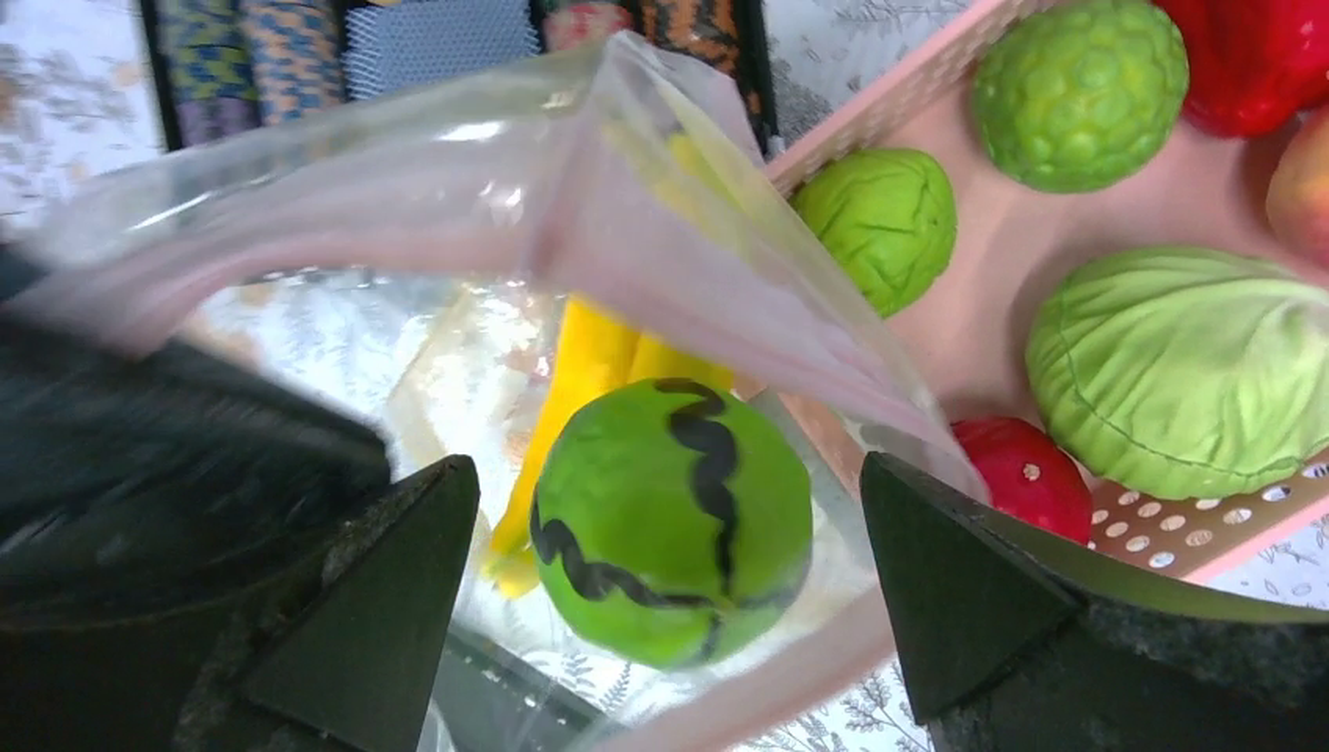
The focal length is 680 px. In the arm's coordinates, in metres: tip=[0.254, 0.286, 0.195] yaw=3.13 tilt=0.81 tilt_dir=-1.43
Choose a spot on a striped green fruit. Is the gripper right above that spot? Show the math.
Striped green fruit: at (643, 455)
Going straight down, the gripper lands at: (677, 455)
Offset right in the picture ~ -0.009 m
Offset up in the picture ~ 0.000 m
Picture right, in the arm's axes = (cos(yaw), sin(yaw)) = (cos(3.13), sin(3.13)) = (-1.000, 0.012)
Picture up, in the arm's axes = (-sin(yaw), cos(yaw)) = (-0.012, -1.000)
Move = offset right * picture right + offset up * picture up = -0.009 * (-1.000, 0.012) + 0.000 * (-0.012, -1.000) = (0.009, 0.000) m
New position = tip + move = (0.254, 0.286) + (0.009, 0.000) = (0.263, 0.286) m
Distance to move = sqrt(0.009**2 + 0.000**2) = 0.009 m
Lined up (within 0.02 m)? 0.009 < 0.02, so yes
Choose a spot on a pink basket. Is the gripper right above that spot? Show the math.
Pink basket: at (1003, 298)
Going straight down, the gripper lands at: (677, 455)
Offset right in the picture ~ 0.124 m
Offset up in the picture ~ 0.044 m
Picture right, in the arm's axes = (cos(yaw), sin(yaw)) = (cos(3.13), sin(3.13)) = (-1.000, 0.012)
Picture up, in the arm's axes = (-sin(yaw), cos(yaw)) = (-0.012, -1.000)
Move = offset right * picture right + offset up * picture up = 0.124 * (-1.000, 0.012) + 0.044 * (-0.012, -1.000) = (-0.125, -0.043) m
New position = tip + move = (0.254, 0.286) + (-0.125, -0.043) = (0.129, 0.243) m
Distance to move = sqrt((-0.125)**2 + (-0.043)**2) = 0.132 m
Lined up (within 0.02 m)? 0.132 >= 0.02, so no
